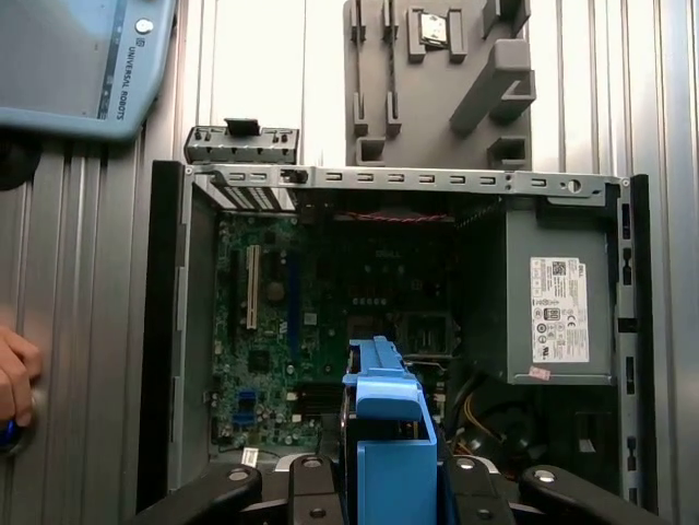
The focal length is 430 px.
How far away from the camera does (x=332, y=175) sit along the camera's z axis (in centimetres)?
30.5

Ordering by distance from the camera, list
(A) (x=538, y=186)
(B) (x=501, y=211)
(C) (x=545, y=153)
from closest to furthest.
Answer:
(A) (x=538, y=186)
(B) (x=501, y=211)
(C) (x=545, y=153)

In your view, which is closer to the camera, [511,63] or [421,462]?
[421,462]

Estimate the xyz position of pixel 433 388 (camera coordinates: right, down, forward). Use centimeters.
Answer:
(8.6, 12.3, 44.1)

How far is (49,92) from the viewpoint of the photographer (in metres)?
0.45

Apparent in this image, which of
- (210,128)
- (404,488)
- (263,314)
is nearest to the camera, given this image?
(404,488)

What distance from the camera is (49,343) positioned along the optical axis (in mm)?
460

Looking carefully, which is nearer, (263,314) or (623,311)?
(623,311)

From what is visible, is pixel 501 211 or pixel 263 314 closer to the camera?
pixel 501 211

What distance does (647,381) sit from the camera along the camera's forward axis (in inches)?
11.96

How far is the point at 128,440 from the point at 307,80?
442mm

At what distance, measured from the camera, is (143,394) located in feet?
0.95

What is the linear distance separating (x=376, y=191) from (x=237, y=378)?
0.25 metres

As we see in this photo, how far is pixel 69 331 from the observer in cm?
46.2

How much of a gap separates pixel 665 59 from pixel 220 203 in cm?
54.2

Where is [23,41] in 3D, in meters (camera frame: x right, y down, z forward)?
(-0.343, -0.239, 0.451)

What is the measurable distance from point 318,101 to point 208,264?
225 millimetres

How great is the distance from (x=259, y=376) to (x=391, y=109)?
0.31 meters

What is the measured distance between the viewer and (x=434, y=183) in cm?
30.6

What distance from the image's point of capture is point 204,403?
0.42 metres

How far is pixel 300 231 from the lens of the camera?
45.7 centimetres

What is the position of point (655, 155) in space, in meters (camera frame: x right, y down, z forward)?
(0.358, -0.131, 0.498)

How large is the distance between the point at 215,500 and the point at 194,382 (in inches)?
12.31
